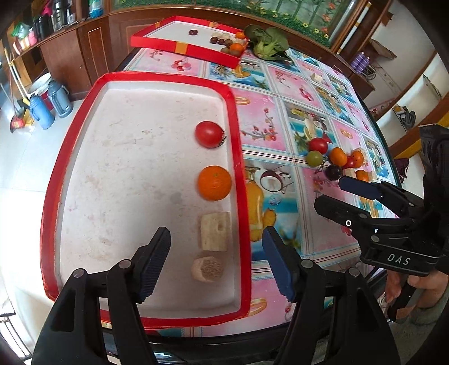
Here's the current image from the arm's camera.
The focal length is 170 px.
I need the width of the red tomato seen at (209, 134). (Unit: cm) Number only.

3.2

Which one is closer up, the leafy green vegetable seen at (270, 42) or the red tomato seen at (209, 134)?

red tomato

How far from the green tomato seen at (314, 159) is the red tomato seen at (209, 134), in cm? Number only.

15.9

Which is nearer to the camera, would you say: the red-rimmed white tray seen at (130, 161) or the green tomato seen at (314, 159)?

red-rimmed white tray

